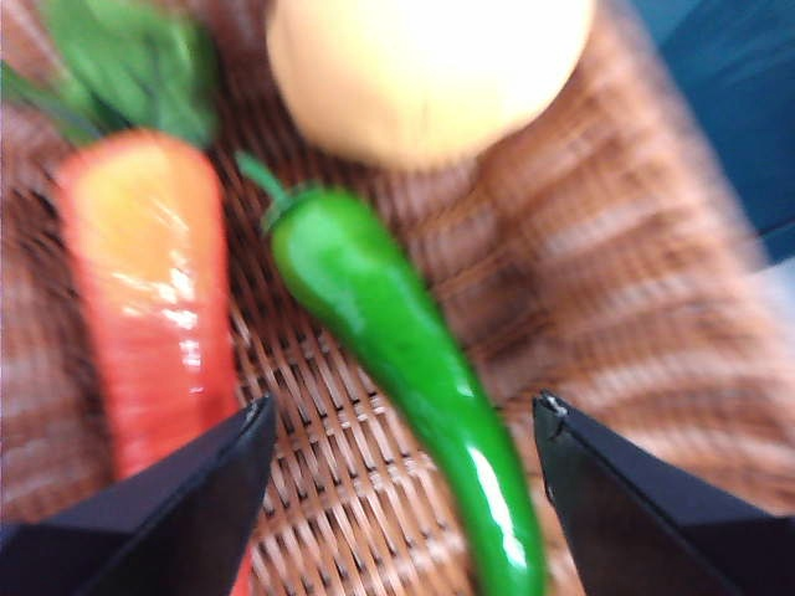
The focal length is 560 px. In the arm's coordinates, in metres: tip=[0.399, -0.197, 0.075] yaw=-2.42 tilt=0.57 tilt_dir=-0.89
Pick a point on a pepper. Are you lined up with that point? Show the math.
Pepper: pixel (394, 354)
Spot straight below the gripper: (404, 413)
Error right in the image: about -0.003 m
Error up in the image: about 0.016 m
Image right, in the arm's axes = (cos(yaw), sin(yaw)) = (cos(-2.42), sin(-2.42)) = (-0.751, -0.661)
Image up, in the arm's axes = (-sin(yaw), cos(yaw)) = (0.661, -0.751)
Move = error right * image right + error up * image up = -0.003 * (-0.751, -0.661) + 0.016 * (0.661, -0.751) = (0.013, -0.010) m
New position = tip + move = (0.399, -0.197) + (0.013, -0.010) = (0.412, -0.207) m
Length of the move = sqrt(0.013^2 + (-0.010)^2) = 0.016 m
Lined up (within 0.02 m)? 0.016 < 0.02, so yes
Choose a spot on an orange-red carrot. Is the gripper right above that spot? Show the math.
Orange-red carrot: pixel (147, 292)
Spot straight below the gripper: (404, 413)
Error right in the image: about -0.069 m
Error up in the image: about 0.033 m
Image right, in the arm's axes = (cos(yaw), sin(yaw)) = (cos(-2.42), sin(-2.42)) = (-0.751, -0.661)
Image up, in the arm's axes = (-sin(yaw), cos(yaw)) = (0.661, -0.751)
Move = error right * image right + error up * image up = -0.069 * (-0.751, -0.661) + 0.033 * (0.661, -0.751) = (0.074, 0.021) m
New position = tip + move = (0.399, -0.197) + (0.074, 0.021) = (0.473, -0.176) m
Length of the move = sqrt(0.074^2 + 0.021^2) = 0.077 m
Lined up (within 0.02 m)? 0.077 >= 0.02, so no
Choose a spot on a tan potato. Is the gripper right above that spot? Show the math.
Tan potato: pixel (427, 67)
Spot straight below the gripper: (404, 413)
Error right in the image: about 0.005 m
Error up in the image: about 0.085 m
Image right, in the arm's axes = (cos(yaw), sin(yaw)) = (cos(-2.42), sin(-2.42)) = (-0.751, -0.661)
Image up, in the arm's axes = (-sin(yaw), cos(yaw)) = (0.661, -0.751)
Move = error right * image right + error up * image up = 0.005 * (-0.751, -0.661) + 0.085 * (0.661, -0.751) = (0.052, -0.067) m
New position = tip + move = (0.399, -0.197) + (0.052, -0.067) = (0.451, -0.264) m
Length of the move = sqrt(0.052^2 + (-0.067)^2) = 0.085 m
Lined up (within 0.02 m)? 0.085 >= 0.02, so no
